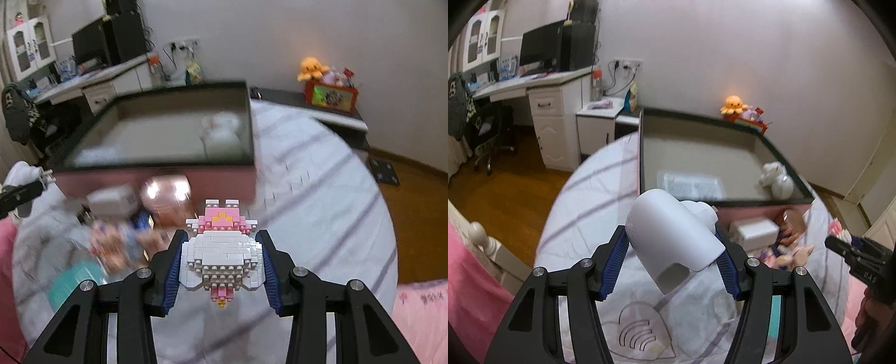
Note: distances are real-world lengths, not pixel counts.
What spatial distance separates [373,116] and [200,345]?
1615mm

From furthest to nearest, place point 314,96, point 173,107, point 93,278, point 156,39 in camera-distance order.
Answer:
point 156,39
point 314,96
point 173,107
point 93,278

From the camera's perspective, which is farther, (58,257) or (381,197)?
(381,197)

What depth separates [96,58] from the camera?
1.169m

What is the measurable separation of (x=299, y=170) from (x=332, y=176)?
4.4 centimetres

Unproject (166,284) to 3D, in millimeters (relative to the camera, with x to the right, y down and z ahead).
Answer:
(-23, 41, 69)

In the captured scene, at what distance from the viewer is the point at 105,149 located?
240mm

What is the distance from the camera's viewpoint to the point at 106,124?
326 mm

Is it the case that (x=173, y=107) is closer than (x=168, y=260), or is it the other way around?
(x=168, y=260)

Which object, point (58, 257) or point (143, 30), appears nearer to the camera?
point (58, 257)

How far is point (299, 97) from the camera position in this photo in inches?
44.32

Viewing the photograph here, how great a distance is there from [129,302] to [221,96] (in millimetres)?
354

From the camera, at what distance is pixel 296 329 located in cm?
4.7

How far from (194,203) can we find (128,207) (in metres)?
0.071

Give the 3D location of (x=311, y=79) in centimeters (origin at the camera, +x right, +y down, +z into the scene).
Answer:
(50.3, -59.3, 95.3)

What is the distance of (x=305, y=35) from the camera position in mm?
905

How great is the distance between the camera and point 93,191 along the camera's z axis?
21.4 centimetres

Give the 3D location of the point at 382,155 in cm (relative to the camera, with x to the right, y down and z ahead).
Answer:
(132.6, -22.9, 125.1)

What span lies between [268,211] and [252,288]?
0.116m

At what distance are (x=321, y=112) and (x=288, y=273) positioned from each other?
1122mm

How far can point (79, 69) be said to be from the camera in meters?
1.365

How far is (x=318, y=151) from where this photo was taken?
255mm

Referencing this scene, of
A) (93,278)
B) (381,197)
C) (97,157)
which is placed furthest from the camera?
(97,157)
